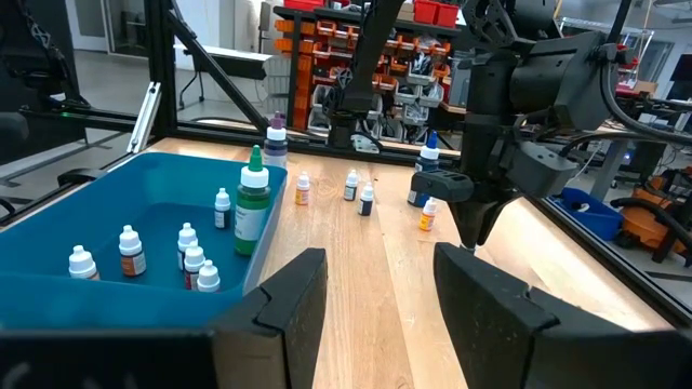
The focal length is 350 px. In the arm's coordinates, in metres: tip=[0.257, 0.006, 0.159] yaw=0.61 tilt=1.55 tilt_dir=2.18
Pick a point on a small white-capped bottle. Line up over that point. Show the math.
Small white-capped bottle: pixel (133, 260)
Spot straight below the gripper: below the image
Gap right in the image: about -0.190 m
Gap up in the image: about 0.173 m
Image right, in the arm's axes = (cos(yaw), sin(yaw)) = (cos(0.61), sin(0.61)) = (0.820, 0.573)
Image up, in the arm's axes = (-sin(yaw), cos(yaw)) = (-0.573, 0.820)
Move = gap right * image right + gap up * image up = -0.190 * (0.820, 0.573) + 0.173 * (-0.573, 0.820) = (-0.255, 0.033) m
Goal = tip + move = (0.257, 0.006) + (-0.255, 0.033) = (0.002, 0.039) m
Length of the move = sqrt((-0.255)^2 + 0.033^2) = 0.257 m
Lined up to begin with (within 0.02 m)? 0.257 >= 0.02, so no
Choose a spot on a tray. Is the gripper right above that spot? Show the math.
Tray: pixel (155, 193)
Spot straight below the gripper: below the image
Gap right in the image: about -0.245 m
Gap up in the image: about 0.319 m
Image right, in the arm's axes = (cos(yaw), sin(yaw)) = (cos(0.61), sin(0.61)) = (0.820, 0.573)
Image up, in the arm's axes = (-sin(yaw), cos(yaw)) = (-0.573, 0.820)
Move = gap right * image right + gap up * image up = -0.245 * (0.820, 0.573) + 0.319 * (-0.573, 0.820) = (-0.384, 0.121) m
Goal = tip + move = (0.257, 0.006) + (-0.384, 0.121) = (-0.127, 0.127) m
Length of the move = sqrt((-0.384)^2 + 0.121^2) = 0.403 m
Lined up (within 0.02 m)? 0.403 >= 0.02, so no
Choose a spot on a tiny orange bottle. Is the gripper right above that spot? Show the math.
Tiny orange bottle: pixel (426, 223)
Spot straight below the gripper: below the image
Gap right in the image: about 0.113 m
Gap up in the image: about 0.342 m
Image right, in the arm's axes = (cos(yaw), sin(yaw)) = (cos(0.61), sin(0.61)) = (0.820, 0.573)
Image up, in the arm's axes = (-sin(yaw), cos(yaw)) = (-0.573, 0.820)
Move = gap right * image right + gap up * image up = 0.113 * (0.820, 0.573) + 0.342 * (-0.573, 0.820) = (-0.103, 0.345) m
Goal = tip + move = (0.257, 0.006) + (-0.103, 0.345) = (0.154, 0.351) m
Length of the move = sqrt((-0.103)^2 + 0.345^2) = 0.360 m
Lined up (within 0.02 m)? 0.360 >= 0.02, so no
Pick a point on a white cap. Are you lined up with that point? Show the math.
White cap: pixel (82, 265)
Spot straight below the gripper: below the image
Gap right in the image: about -0.202 m
Gap up in the image: about 0.132 m
Image right, in the arm's axes = (cos(yaw), sin(yaw)) = (cos(0.61), sin(0.61)) = (0.820, 0.573)
Image up, in the arm's axes = (-sin(yaw), cos(yaw)) = (-0.573, 0.820)
Move = gap right * image right + gap up * image up = -0.202 * (0.820, 0.573) + 0.132 * (-0.573, 0.820) = (-0.241, -0.008) m
Goal = tip + move = (0.257, 0.006) + (-0.241, -0.008) = (0.016, -0.002) m
Length of the move = sqrt((-0.241)^2 + (-0.008)^2) = 0.241 m
Lined up (within 0.02 m)? 0.241 >= 0.02, so no
